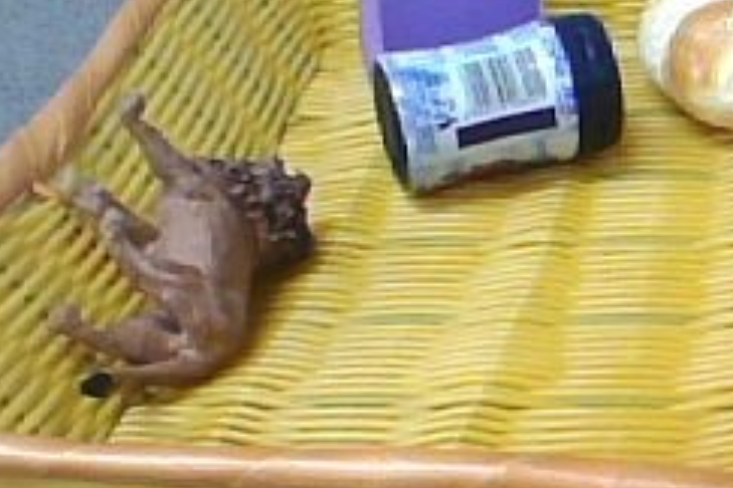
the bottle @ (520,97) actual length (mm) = 80
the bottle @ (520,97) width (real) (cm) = 4
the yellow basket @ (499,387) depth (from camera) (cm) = 41
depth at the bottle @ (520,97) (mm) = 488
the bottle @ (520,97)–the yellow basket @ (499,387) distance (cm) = 12
